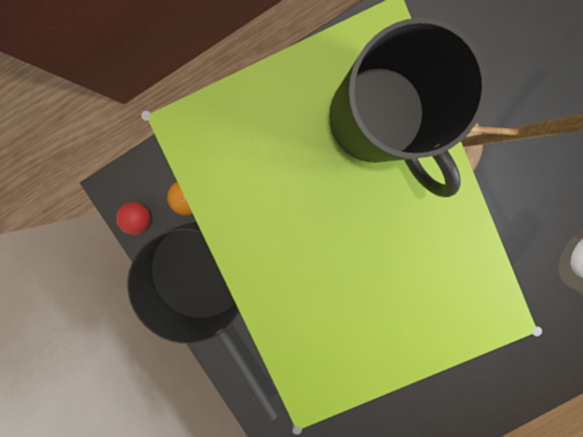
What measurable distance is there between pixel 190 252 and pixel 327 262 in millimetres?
479

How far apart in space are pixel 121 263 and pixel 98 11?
703 millimetres

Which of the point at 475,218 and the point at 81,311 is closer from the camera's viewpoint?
the point at 475,218

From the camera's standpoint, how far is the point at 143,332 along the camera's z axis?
1.13 m

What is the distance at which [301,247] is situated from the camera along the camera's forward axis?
35.9 cm

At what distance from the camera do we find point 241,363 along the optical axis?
2.239ft

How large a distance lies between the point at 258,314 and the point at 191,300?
465 millimetres

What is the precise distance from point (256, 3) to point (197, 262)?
36.35 inches

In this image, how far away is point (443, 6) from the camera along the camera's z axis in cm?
74.4

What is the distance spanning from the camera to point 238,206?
0.35m

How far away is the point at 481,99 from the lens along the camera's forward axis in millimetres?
241

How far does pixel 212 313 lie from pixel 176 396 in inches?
18.06

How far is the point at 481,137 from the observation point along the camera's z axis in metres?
0.59

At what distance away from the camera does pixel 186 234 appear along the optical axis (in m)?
0.78

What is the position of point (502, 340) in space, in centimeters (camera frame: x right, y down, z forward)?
(18.9, 11.0, 37.2)

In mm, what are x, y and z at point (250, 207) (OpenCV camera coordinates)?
(-36, -10, 354)

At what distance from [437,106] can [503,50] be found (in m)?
0.57

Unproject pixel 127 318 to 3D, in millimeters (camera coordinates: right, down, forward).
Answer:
(-452, 274, 1090)

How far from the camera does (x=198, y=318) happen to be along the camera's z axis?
2.598 ft
